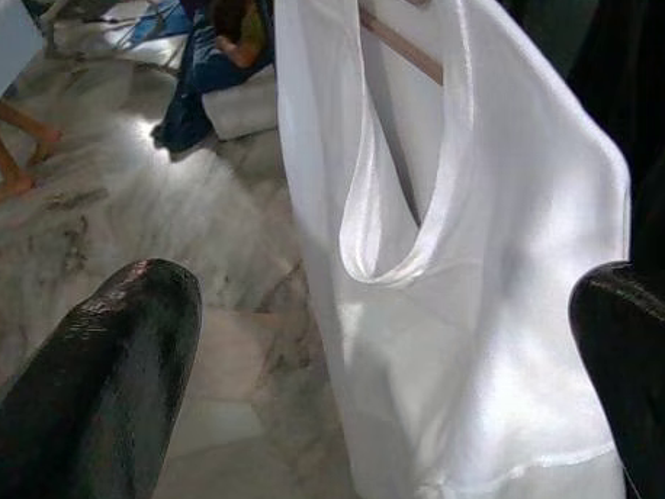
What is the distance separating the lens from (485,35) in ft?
0.91

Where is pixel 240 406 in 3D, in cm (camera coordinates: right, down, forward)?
(-16.0, 27.5, 103.2)

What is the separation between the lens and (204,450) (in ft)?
3.23

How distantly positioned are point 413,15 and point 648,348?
314 mm

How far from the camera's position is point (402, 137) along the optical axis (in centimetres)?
41.8

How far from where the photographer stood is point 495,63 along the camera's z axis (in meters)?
0.28

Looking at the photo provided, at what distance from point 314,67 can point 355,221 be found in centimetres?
11.8

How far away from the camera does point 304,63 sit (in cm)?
48.5

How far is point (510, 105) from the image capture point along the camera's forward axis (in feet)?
0.91

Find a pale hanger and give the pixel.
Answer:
(405, 48)

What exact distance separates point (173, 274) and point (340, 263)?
39.4 centimetres

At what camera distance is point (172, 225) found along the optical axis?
1472mm

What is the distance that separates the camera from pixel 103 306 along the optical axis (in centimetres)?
7.8

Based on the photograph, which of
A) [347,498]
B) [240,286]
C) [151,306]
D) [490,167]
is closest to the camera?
[151,306]

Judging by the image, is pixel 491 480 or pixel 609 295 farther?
pixel 491 480

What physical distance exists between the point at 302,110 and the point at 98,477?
0.50 metres

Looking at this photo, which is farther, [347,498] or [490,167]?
[347,498]

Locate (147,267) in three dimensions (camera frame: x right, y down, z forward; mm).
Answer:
(-27, 3, 88)
